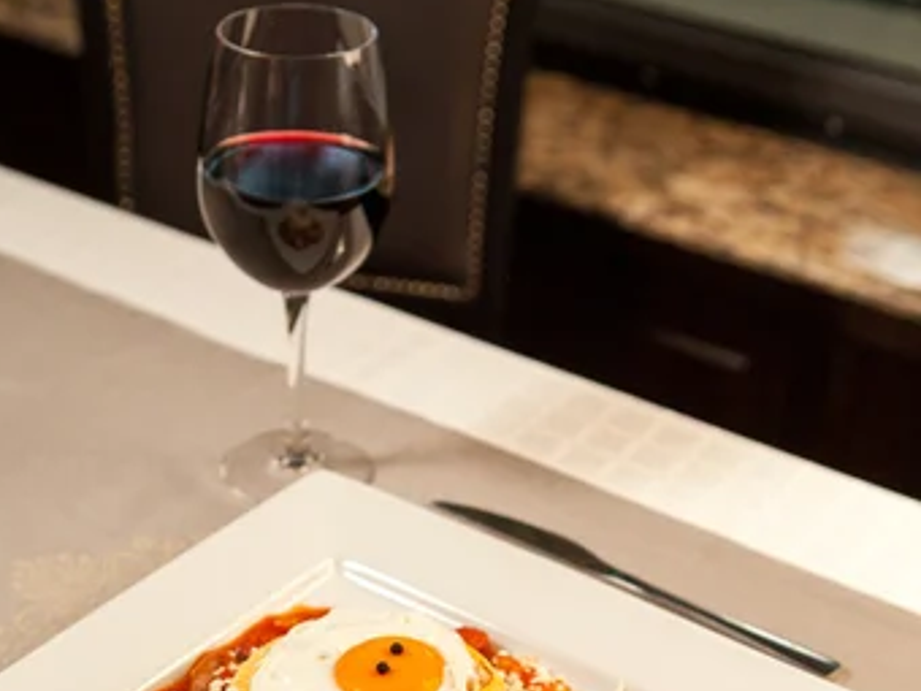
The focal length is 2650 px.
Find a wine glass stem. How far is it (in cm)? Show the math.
Position in the image: (296, 383)
Endpoints: (296, 296), (296, 470)
Size in pixels = 470 − 296 = 174 px
True size ≈ 7.9 cm
Depth = focal length × true size / size in pixels = 2650 × 7.9 / 174 = 120.3 cm
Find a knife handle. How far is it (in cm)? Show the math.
Position in the image: (730, 627)
Endpoints: (602, 575), (835, 670)
Size in pixels = √((835 − 602)² + (670 − 575)²) = 252 px
True size ≈ 10.1 cm
Depth = focal length × true size / size in pixels = 2650 × 10.1 / 252 = 106.2 cm
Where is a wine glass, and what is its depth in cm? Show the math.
Position in the image: (296, 193)
Endpoints: (291, 480), (296, 4)
Size in pixels = √((296 − 291)² + (480 − 4)²) = 476 px
True size ≈ 20.7 cm
Depth = focal length × true size / size in pixels = 2650 × 20.7 / 476 = 115.2 cm
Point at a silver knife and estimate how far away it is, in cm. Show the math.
Position in the image: (640, 586)
Endpoints: (440, 499), (835, 667)
Size in pixels = √((835 − 440)² + (667 − 499)²) = 429 px
True size ≈ 18.2 cm
Depth = focal length × true size / size in pixels = 2650 × 18.2 / 429 = 112.4 cm
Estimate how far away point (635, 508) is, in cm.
118.0
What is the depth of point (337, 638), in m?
0.969
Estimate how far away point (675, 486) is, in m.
1.204
